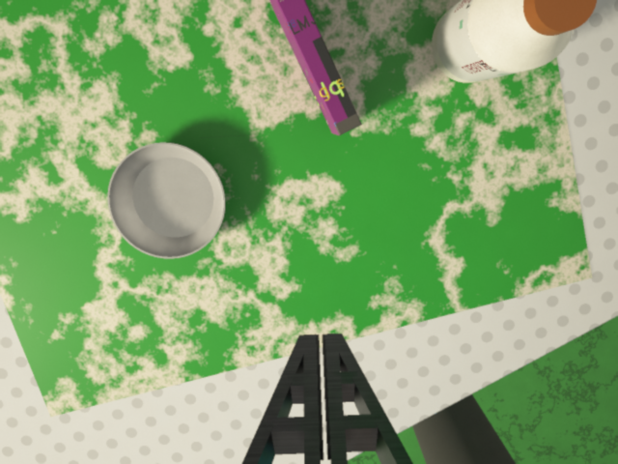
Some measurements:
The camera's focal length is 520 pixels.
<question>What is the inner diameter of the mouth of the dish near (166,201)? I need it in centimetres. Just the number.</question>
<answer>8.4</answer>
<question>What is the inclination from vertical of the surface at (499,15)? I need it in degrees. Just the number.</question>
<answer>29</answer>
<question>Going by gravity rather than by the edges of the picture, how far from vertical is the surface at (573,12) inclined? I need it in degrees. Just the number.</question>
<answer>90</answer>
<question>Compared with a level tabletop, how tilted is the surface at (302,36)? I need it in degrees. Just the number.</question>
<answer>0</answer>
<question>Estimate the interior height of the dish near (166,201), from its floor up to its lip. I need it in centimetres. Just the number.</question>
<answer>2.1</answer>
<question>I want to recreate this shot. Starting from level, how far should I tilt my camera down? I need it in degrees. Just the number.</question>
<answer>78</answer>
